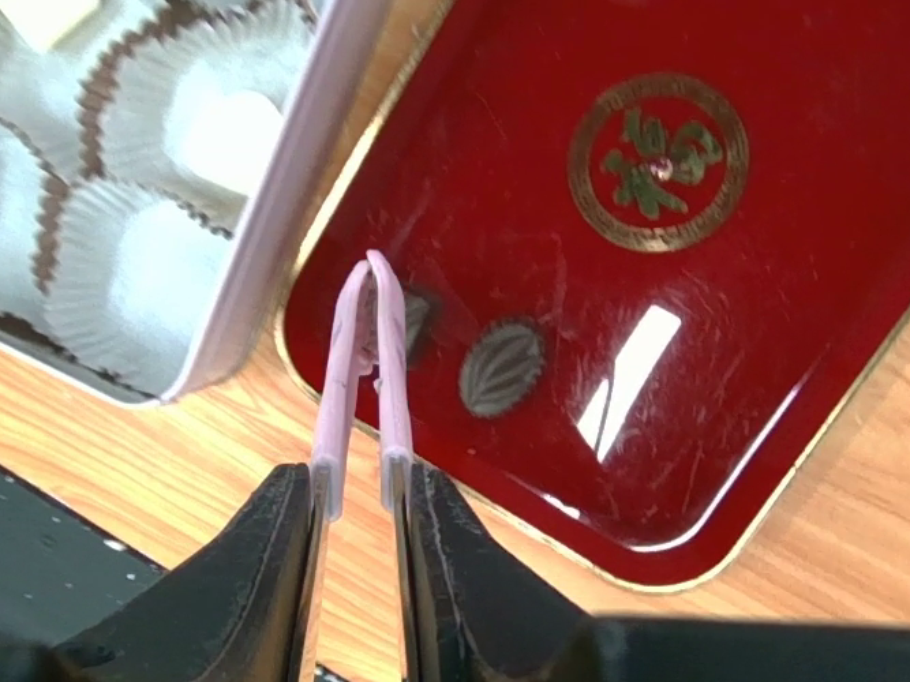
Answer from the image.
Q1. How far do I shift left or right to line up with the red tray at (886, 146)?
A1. 163 mm right

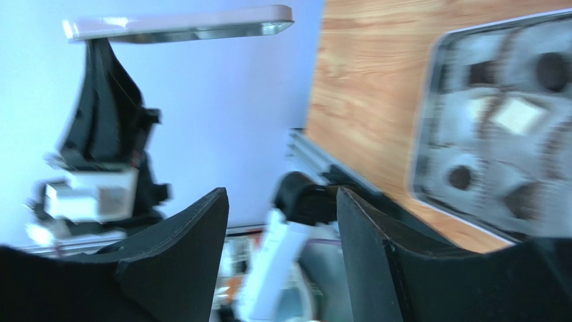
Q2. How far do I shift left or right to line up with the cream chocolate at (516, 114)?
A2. 216 mm right

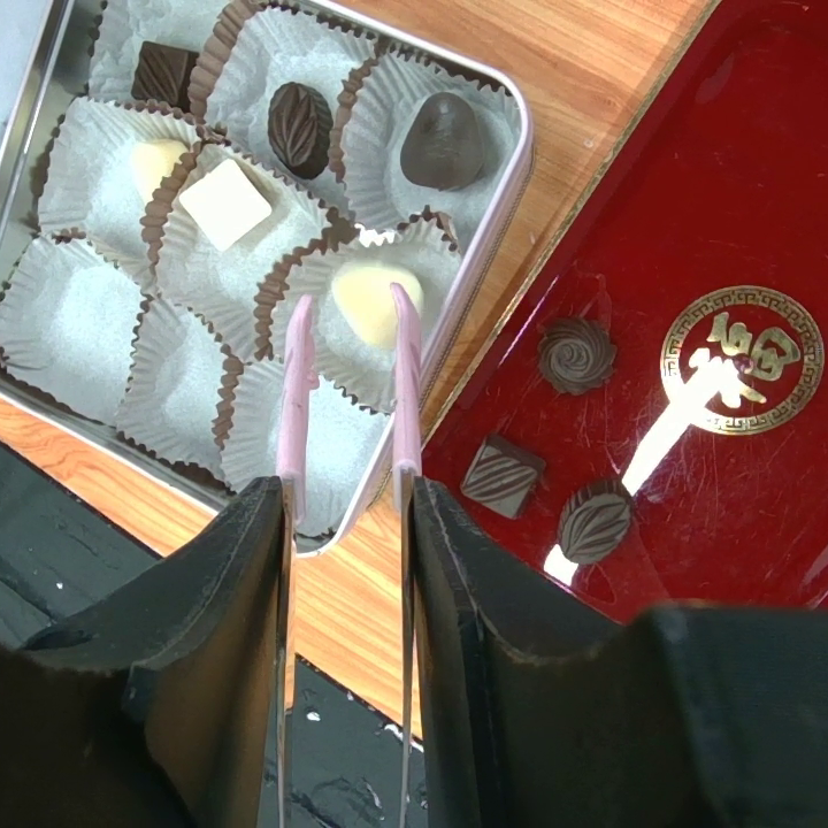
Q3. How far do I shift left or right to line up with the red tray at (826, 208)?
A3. 171 mm right

